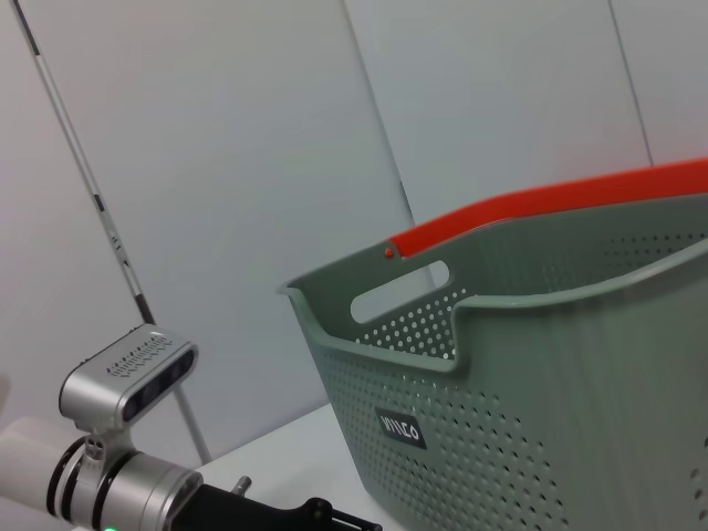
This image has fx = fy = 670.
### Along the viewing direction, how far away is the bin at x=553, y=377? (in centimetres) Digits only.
28.9

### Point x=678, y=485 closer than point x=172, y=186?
Yes.

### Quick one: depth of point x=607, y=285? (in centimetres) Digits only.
26.4

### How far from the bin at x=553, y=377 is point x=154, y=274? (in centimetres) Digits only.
57.2

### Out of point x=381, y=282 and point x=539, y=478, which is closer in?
point x=539, y=478

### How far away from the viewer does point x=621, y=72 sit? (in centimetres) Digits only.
54.4

